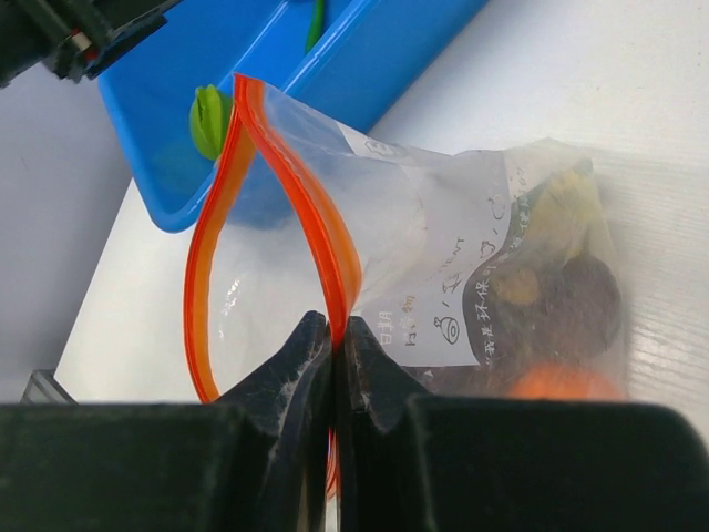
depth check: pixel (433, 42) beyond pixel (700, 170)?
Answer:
yes
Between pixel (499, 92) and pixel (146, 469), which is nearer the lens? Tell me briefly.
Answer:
I'd say pixel (146, 469).
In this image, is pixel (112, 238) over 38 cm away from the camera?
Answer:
yes
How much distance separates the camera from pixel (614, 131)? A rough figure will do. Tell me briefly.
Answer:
Roughly 35 cm.
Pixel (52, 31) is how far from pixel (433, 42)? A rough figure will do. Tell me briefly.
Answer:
Best guess: 30 cm.
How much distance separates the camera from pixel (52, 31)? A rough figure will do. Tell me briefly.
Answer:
It's about 30 cm away.
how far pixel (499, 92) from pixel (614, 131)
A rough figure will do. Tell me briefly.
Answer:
Approximately 10 cm.
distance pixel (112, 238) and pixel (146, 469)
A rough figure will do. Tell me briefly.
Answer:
They're about 73 cm apart.
